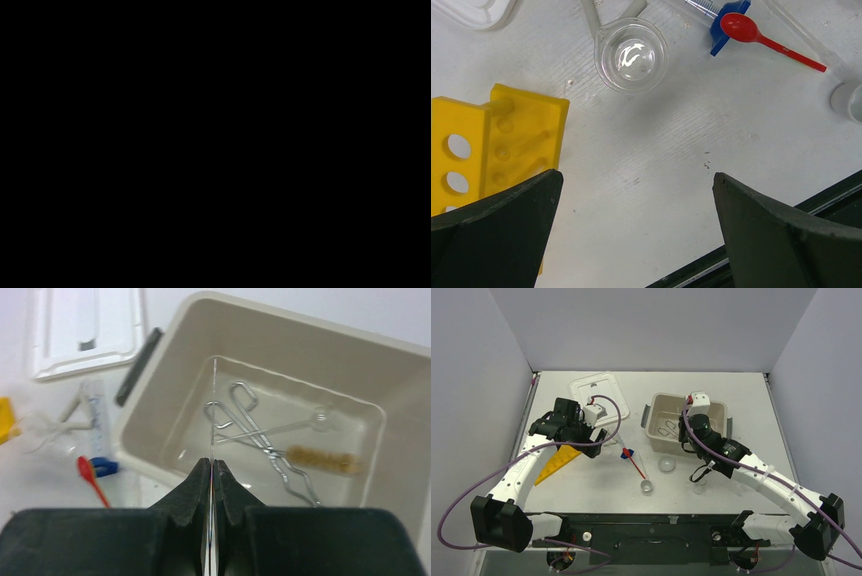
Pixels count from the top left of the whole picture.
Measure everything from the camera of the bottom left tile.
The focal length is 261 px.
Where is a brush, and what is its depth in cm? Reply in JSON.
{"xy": [323, 459], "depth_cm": 36.2}
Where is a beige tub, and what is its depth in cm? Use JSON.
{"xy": [323, 330], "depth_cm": 26.7}
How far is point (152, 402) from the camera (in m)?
0.288
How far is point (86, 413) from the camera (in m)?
0.425
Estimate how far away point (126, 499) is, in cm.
37.7
